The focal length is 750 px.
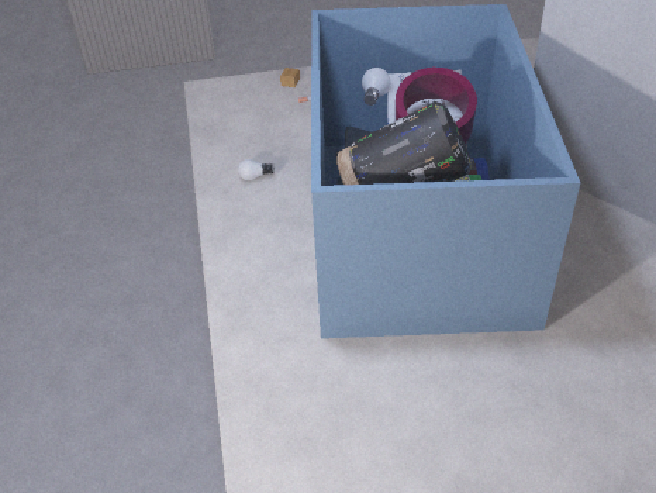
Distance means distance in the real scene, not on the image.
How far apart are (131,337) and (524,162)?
1.071 m

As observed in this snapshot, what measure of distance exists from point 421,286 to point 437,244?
64 millimetres

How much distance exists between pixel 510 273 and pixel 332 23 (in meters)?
0.426

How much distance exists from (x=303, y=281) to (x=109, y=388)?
0.805 meters

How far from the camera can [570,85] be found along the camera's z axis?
972mm

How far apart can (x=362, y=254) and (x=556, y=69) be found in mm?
403

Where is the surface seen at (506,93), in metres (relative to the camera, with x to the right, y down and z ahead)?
(0.233, -0.200, 0.977)

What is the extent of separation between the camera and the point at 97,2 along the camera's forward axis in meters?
2.336

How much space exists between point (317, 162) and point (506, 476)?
36.3cm

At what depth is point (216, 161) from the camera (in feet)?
3.705

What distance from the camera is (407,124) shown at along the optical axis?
0.763 m

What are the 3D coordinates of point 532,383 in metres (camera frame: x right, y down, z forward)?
(0.224, 0.150, 0.820)

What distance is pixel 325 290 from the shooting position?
82.0 cm

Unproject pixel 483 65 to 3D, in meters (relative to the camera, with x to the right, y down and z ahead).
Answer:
(0.219, -0.254, 1.049)

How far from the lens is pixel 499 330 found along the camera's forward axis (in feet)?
2.859

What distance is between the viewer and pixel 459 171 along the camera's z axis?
761 mm

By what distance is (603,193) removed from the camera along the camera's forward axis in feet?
3.377

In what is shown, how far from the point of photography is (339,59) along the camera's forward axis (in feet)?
3.414
